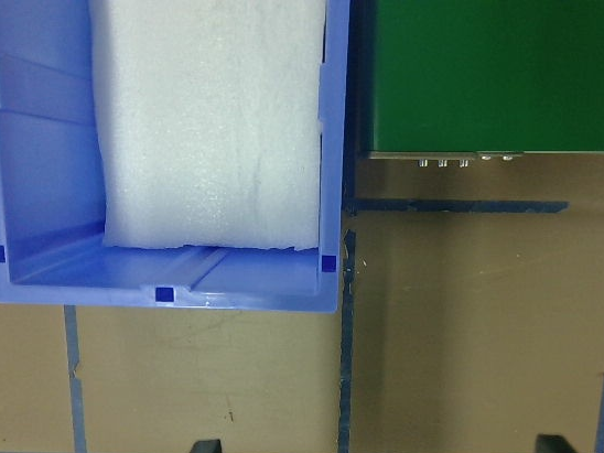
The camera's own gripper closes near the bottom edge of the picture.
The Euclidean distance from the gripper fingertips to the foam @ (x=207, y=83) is 0.309 metres.
